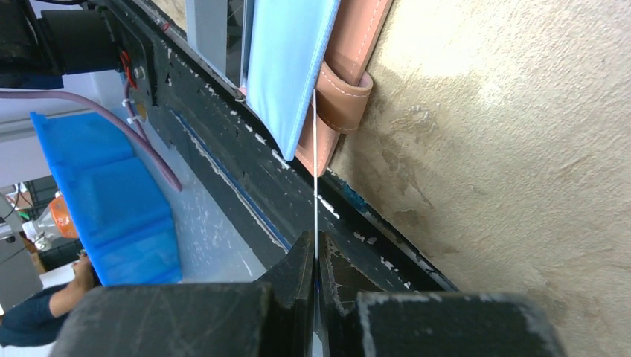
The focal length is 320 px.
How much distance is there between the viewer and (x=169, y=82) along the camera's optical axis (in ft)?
0.99

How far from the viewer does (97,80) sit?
0.55 m

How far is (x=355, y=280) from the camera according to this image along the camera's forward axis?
3.35 inches

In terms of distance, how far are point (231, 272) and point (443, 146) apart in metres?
0.29

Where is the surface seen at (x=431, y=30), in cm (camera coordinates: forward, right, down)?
(10.4, 3.6, -4.9)

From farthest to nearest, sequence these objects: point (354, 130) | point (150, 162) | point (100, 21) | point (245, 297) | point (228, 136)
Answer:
point (150, 162) → point (100, 21) → point (228, 136) → point (354, 130) → point (245, 297)

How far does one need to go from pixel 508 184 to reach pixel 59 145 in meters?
0.61

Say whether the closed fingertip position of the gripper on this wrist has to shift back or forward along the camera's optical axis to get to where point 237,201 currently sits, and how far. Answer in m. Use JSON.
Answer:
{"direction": "forward", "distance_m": 0.115}

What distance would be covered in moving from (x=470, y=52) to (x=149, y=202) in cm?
47.6

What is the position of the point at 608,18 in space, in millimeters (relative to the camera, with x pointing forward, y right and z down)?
(73, 65, -37)

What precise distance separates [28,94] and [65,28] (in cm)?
7.7

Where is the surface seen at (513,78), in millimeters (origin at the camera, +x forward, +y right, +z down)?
(91, 55, -30)

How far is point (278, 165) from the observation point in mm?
201

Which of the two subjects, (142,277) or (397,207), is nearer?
(397,207)

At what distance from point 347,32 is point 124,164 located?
1.641 feet

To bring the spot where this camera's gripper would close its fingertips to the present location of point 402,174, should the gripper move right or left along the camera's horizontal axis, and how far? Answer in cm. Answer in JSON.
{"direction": "right", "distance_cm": 3.6}

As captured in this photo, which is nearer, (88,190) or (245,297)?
(245,297)

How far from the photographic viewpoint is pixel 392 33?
11.5 cm

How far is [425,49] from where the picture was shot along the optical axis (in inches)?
4.25

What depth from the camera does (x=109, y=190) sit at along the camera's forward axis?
0.46 meters

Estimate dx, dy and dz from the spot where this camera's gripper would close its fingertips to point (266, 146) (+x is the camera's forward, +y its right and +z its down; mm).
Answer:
(58, -33, -49)

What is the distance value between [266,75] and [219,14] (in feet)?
0.16

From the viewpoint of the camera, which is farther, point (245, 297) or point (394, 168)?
point (394, 168)

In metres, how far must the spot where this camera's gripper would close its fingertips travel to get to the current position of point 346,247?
0.03

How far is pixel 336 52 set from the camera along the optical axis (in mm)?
127

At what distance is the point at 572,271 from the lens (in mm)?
96

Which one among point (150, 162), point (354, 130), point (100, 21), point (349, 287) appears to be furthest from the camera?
point (150, 162)
